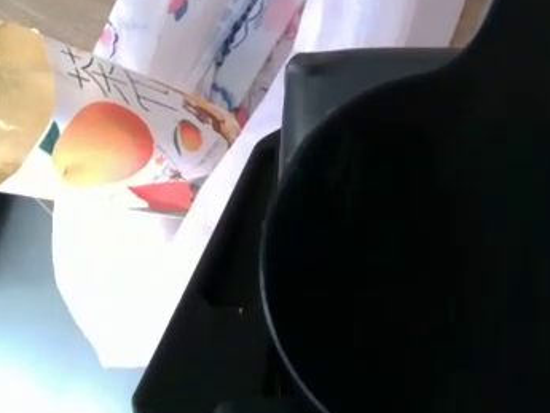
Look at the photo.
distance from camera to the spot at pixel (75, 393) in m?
roughly 1.399 m
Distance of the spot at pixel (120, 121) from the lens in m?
roughly 0.233 m
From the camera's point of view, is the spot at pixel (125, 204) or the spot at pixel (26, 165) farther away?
the spot at pixel (125, 204)
